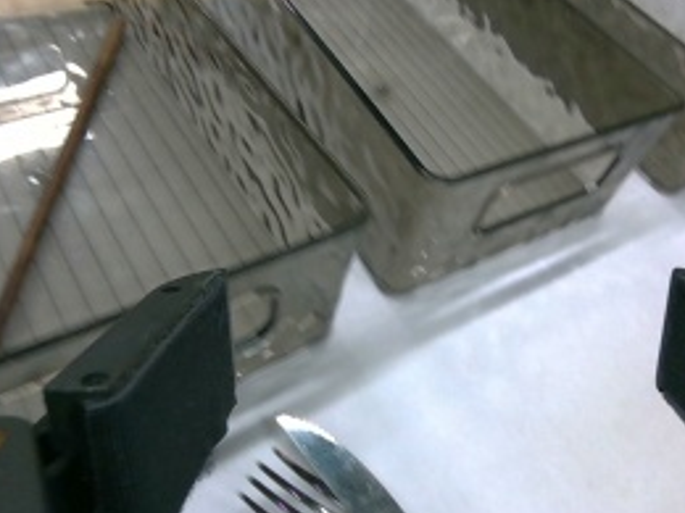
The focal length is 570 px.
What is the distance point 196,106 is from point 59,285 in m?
0.107

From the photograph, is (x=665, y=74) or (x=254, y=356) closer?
(x=254, y=356)

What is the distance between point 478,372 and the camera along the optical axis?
0.239 metres

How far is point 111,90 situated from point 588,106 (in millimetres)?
251

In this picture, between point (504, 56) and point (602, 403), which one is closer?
point (602, 403)

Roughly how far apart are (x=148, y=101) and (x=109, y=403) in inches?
10.62

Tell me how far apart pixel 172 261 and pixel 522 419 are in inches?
6.30

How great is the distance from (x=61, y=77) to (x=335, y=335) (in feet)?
0.651

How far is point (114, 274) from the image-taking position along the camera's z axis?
9.52 inches

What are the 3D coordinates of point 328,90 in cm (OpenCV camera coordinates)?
(-0.5, -6.9, 24.1)

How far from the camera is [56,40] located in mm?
325

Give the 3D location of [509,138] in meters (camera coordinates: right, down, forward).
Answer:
(0.100, -0.071, 0.334)

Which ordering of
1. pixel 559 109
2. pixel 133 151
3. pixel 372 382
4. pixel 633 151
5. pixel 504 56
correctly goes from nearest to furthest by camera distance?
1. pixel 372 382
2. pixel 633 151
3. pixel 133 151
4. pixel 559 109
5. pixel 504 56

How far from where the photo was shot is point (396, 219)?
22.3 cm

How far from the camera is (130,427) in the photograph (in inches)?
2.63

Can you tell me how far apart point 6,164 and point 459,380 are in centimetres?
22.0

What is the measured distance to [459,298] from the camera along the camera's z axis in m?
0.261

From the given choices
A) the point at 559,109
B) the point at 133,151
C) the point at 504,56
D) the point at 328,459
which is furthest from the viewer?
the point at 504,56

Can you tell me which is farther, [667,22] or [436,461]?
[667,22]

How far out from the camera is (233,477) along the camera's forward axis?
202 mm

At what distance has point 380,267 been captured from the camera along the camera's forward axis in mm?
248

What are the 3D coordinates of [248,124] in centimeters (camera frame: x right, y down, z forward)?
(-3.7, -5.3, 23.7)

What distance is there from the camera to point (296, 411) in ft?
0.717
